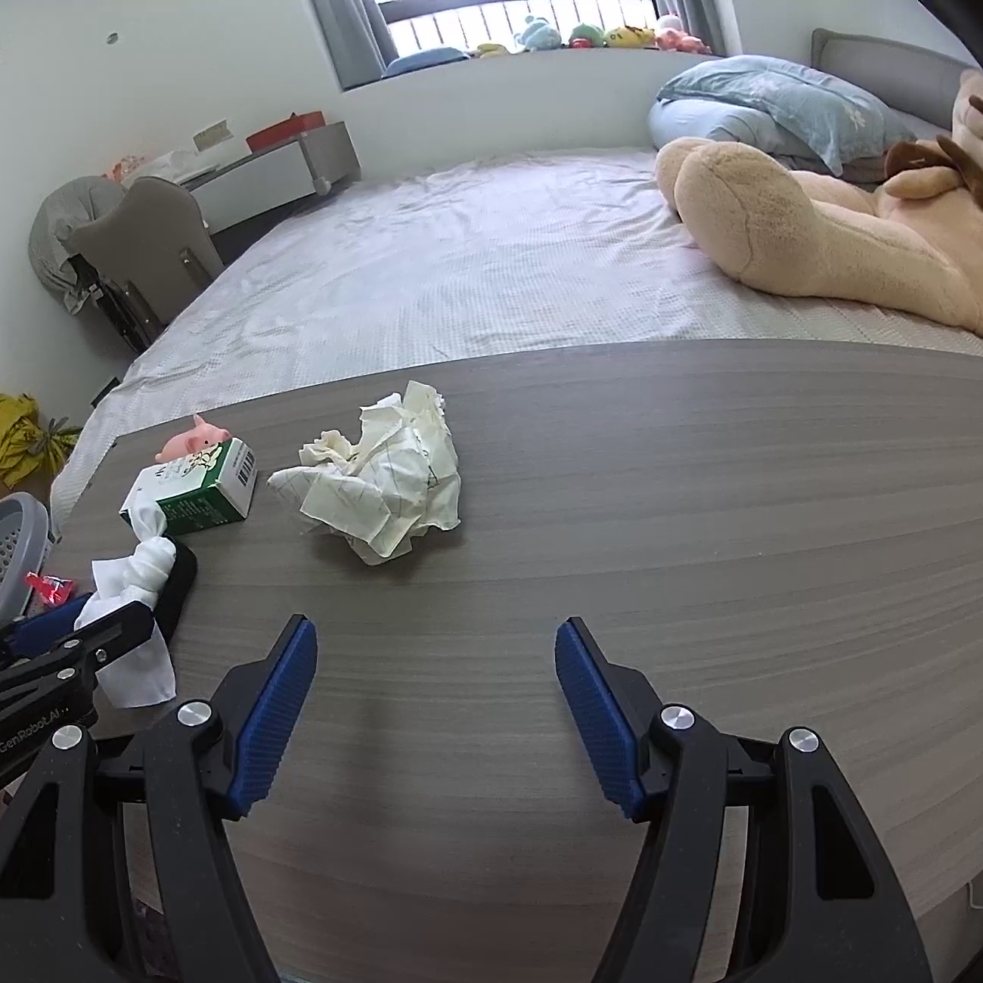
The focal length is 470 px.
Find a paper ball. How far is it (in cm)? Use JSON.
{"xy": [384, 477], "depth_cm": 17.0}
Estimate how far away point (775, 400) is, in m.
0.19
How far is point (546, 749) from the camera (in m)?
0.13
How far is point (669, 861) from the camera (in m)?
0.04
